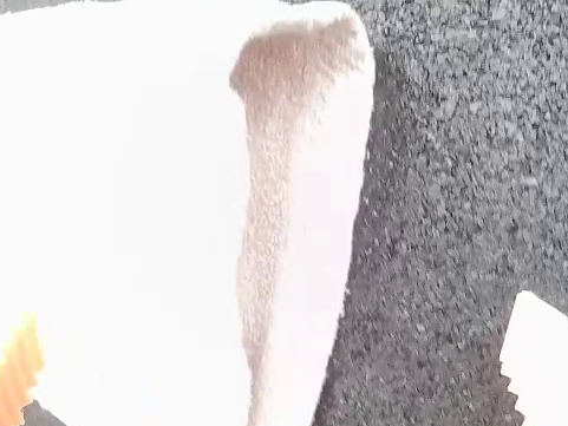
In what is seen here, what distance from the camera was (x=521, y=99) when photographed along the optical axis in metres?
0.128

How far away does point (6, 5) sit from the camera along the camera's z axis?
26.3 cm

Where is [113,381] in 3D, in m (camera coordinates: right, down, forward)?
(-0.050, 0.050, 0.183)

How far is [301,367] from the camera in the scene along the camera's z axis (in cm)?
15.1

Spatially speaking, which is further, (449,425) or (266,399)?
(266,399)

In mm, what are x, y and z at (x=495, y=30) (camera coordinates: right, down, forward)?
(47, -40, 132)

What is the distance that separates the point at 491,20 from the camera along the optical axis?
0.437 feet

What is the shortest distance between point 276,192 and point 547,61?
0.071 m

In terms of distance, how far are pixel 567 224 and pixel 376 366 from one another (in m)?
0.053

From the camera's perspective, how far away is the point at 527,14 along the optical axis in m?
0.128

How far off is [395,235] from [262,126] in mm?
41

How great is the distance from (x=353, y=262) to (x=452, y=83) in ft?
0.153

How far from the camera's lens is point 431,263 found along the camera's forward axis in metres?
0.137

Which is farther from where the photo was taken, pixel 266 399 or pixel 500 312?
pixel 266 399

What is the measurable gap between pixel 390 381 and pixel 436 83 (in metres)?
0.067

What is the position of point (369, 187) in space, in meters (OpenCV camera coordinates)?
(0.019, -0.006, 0.148)

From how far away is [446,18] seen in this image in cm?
14.0

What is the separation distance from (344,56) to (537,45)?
0.046 m

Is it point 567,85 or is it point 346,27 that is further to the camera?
point 346,27

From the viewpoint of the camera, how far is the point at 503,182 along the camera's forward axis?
12.9cm

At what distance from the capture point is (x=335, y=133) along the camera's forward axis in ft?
0.495
